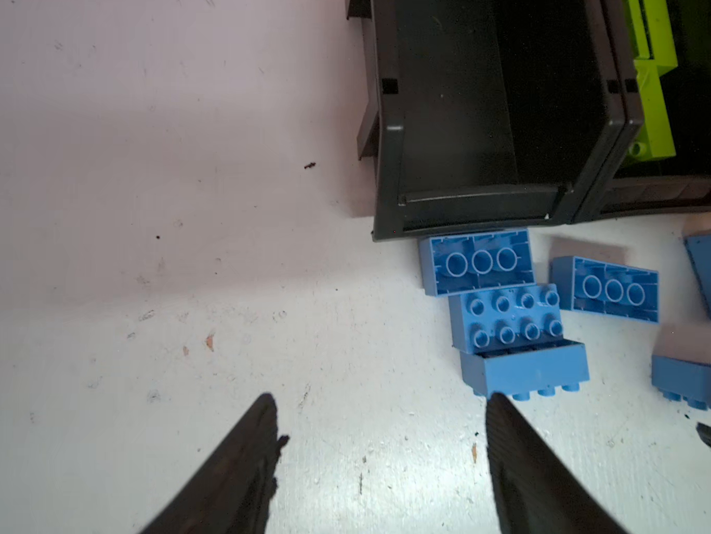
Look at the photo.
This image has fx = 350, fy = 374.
Would tapping the bare black bin near (495, 119) from the right move it closer to the middle of the image? Answer in JSON.
Answer: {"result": "yes"}
If I poke the hollow-up blue brick near (547, 367) on its left side, will it slide toward the centre of the photo? Answer in JSON.
Answer: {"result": "no"}
